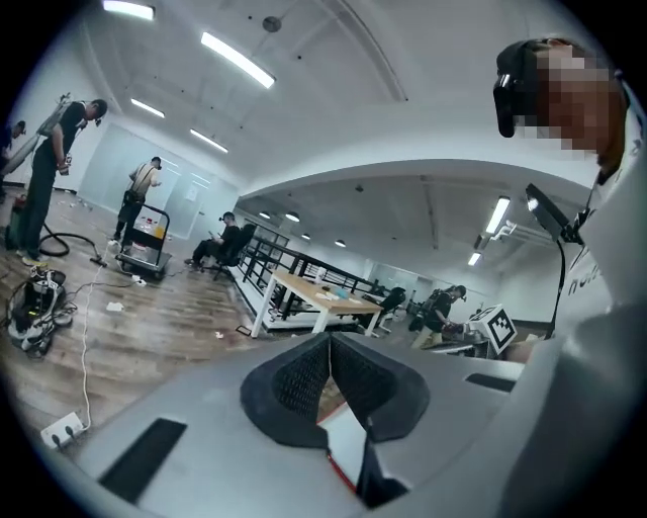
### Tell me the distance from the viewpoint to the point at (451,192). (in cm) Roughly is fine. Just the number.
261

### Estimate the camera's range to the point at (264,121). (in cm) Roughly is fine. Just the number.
280

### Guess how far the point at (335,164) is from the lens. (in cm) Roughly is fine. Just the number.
191

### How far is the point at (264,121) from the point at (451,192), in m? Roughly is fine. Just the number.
4.59

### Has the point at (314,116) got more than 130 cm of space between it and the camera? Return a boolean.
true

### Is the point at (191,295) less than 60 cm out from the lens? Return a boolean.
false

